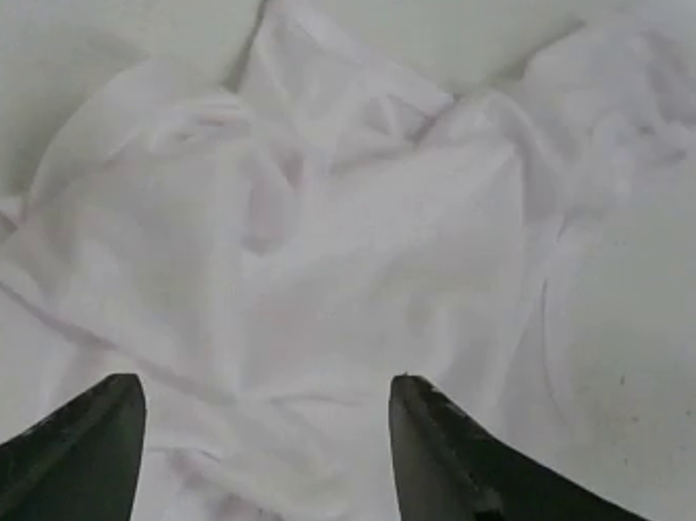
> is the garment at x=318, y=231 on the gripper's right side
Yes or no?
yes
> Moving forward 11 inches along where it's aimed, does the hand stay short of the garment at x=318, y=231? Yes or no?
no
